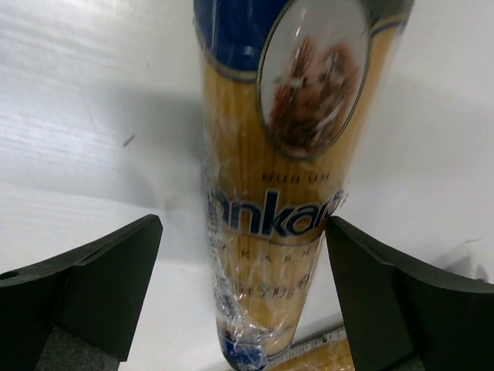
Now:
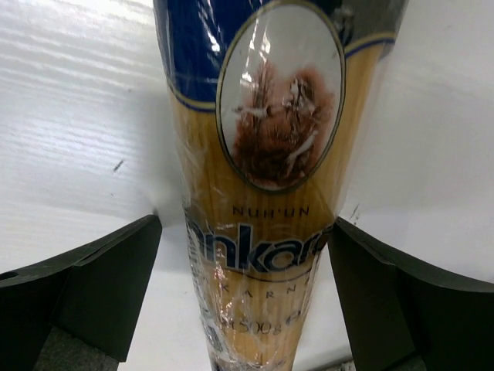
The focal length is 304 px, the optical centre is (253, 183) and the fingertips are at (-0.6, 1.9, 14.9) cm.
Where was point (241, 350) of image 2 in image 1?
[255, 316]
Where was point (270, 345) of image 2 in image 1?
[282, 309]
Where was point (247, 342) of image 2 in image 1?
[262, 307]
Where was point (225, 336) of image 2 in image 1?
[241, 303]
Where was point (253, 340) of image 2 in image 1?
[268, 305]
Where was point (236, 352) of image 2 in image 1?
[250, 317]
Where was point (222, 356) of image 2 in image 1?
[235, 324]
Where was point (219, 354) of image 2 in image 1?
[232, 322]
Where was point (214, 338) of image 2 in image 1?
[228, 307]
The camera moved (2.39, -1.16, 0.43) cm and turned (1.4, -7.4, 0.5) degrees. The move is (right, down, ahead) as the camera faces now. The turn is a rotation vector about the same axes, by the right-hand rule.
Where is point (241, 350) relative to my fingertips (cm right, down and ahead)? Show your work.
Match in image 1: (255, 316)
Lens distortion: small
With the camera's turn undone = (255, 316) rotated by (-1.4, 7.4, -0.5) degrees = (296, 326)
Shift in x = 296 - 241 = 55 px
Pixels from centre = 296 - 253 = 43 px
Depth = (focal length * move right - pixels from centre * move ahead) / shift = (304 * 2.39 - 43 * 0.43) / 55 = (726.56 - 18.49) / 55 = 708.07 / 55 = 12.9 cm
Right of the camera = (x - centre x) * depth / focal length = (241 - 253) * 12.9 / 304 = -0.5 cm
Down from the camera = (y - centre y) * depth / focal length = (350 - 183) * 12.9 / 304 = 7.1 cm
Offset = (right, down, depth) - fingertips = (-0.5, 7.1, 12.9) - (-0.6, 1.9, 14.9) = (0.1, 5.2, -2.0) cm
Between the fingers? no
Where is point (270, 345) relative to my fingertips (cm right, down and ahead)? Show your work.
Match in image 1: (282, 309)
Lens distortion: small
With the camera's turn undone = (282, 309) rotated by (-1.4, 7.4, -0.5) degrees = (324, 320)
Shift in x = 324 - 270 = 54 px
Pixels from centre = 324 - 253 = 71 px
Depth = (focal length * move right - pixels from centre * move ahead) / shift = (304 * 2.39 - 71 * 0.43) / 54 = (726.56 - 30.53) / 54 = 696.03 / 54 = 12.9 cm
Right of the camera = (x - centre x) * depth / focal length = (270 - 253) * 12.9 / 304 = 0.7 cm
Down from the camera = (y - centre y) * depth / focal length = (345 - 183) * 12.9 / 304 = 6.9 cm
Offset = (right, down, depth) - fingertips = (0.7, 6.9, 12.9) - (-0.6, 1.9, 14.9) = (1.3, 5.0, -2.0) cm
Between the fingers? no
